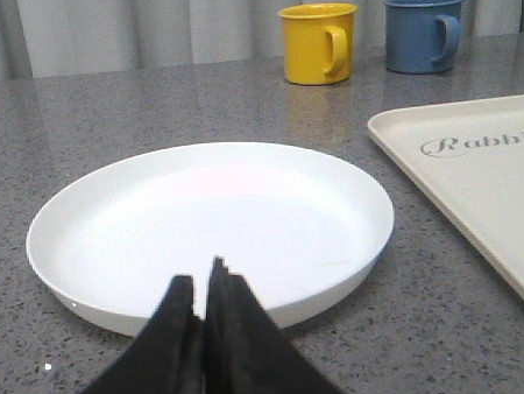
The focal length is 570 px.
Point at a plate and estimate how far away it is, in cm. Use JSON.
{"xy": [210, 229], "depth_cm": 31.8}
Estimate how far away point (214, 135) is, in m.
0.465
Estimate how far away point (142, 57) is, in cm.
71.0
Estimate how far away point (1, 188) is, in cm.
39.8
